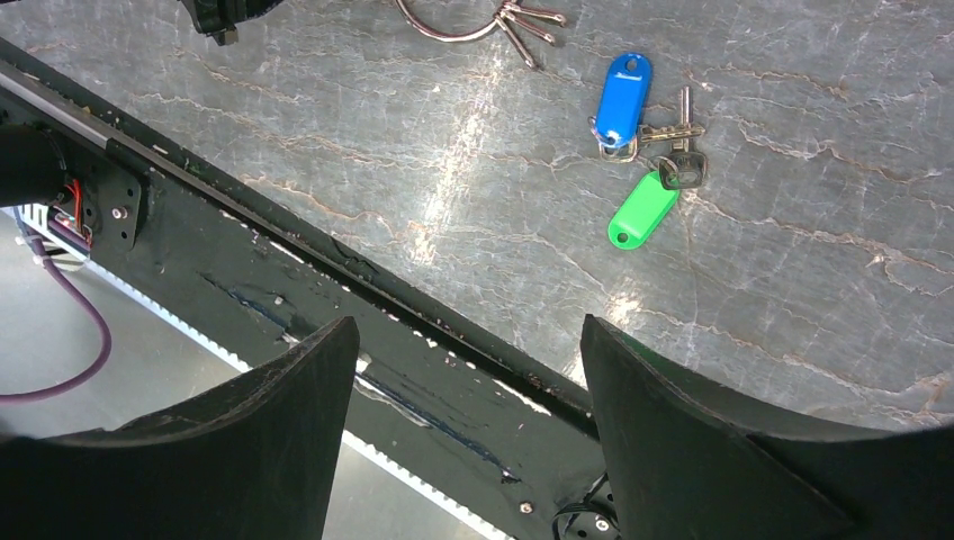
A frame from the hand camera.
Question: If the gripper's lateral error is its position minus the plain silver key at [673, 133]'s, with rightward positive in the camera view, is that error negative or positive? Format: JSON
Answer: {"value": "negative"}

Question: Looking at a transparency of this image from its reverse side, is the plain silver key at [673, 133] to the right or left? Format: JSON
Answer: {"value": "left"}

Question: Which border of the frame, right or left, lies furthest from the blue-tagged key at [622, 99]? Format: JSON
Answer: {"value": "left"}

